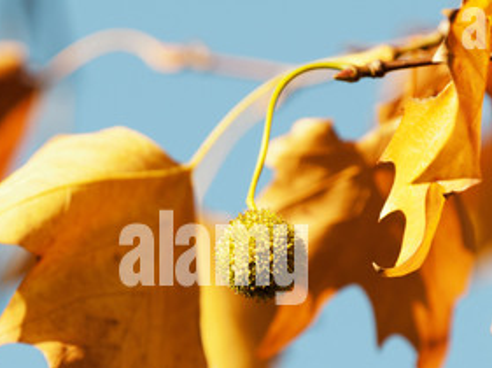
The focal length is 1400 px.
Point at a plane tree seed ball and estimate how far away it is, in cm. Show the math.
Position in the image: (258, 254)
Opposite edges: (249, 297), (265, 211)
Apparent size = √((265 − 249)² + (297 − 211)²) = 87 px
Real size ≈ 2.6 cm
Depth = focal length × real size ÷ apparent size = 1400 × 2.6 ÷ 87 = 41.8 cm
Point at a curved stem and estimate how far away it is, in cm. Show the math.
Position in the image: (270, 116)
Opposite edges: (247, 205), (314, 62)
Apparent size = √((314 − 247)² + (205 − 62)²) = 158 px
Real size ≈ 4.7 cm
Depth = focal length × real size ÷ apparent size = 1400 × 4.7 ÷ 158 = 41.6 cm
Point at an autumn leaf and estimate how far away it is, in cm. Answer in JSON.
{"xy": [100, 311], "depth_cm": 45.5}
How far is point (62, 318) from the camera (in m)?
0.443
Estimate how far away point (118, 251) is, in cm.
45.9
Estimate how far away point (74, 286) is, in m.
0.447
